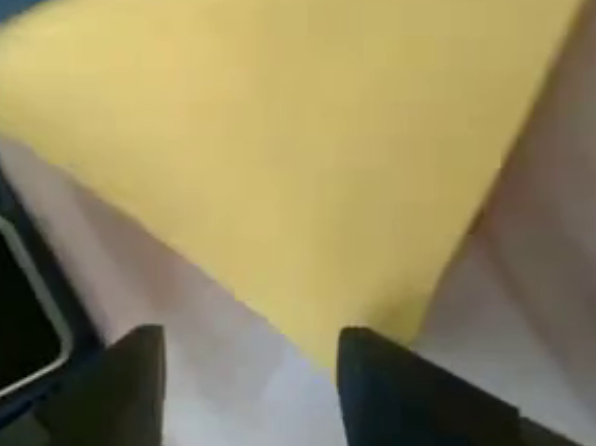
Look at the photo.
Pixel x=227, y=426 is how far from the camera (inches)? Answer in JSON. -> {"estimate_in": 5.8}
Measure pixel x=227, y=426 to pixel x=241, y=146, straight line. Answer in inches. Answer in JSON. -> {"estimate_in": 2.5}
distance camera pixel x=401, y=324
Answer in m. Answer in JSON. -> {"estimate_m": 0.115}
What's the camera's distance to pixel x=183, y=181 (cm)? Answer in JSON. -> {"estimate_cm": 13.5}
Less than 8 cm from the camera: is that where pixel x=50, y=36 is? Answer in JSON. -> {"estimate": false}
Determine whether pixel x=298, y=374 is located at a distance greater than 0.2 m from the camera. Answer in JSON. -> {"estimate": false}
